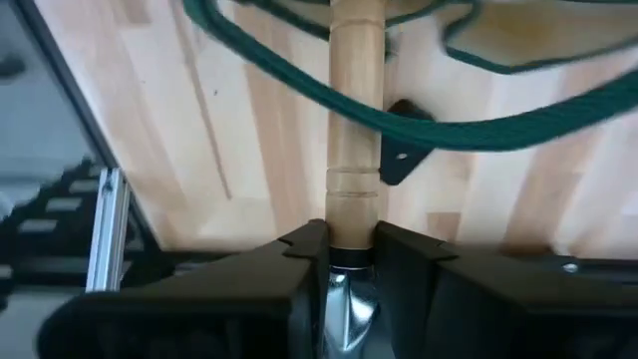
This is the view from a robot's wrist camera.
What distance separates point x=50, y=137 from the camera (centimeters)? 28.3cm.
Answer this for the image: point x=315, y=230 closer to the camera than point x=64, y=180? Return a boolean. True
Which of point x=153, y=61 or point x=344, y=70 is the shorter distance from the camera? Point x=344, y=70.
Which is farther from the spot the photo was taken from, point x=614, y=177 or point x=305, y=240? Point x=614, y=177.
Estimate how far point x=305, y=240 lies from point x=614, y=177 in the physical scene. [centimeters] 28.7cm.
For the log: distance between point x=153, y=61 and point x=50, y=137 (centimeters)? 13.5cm.
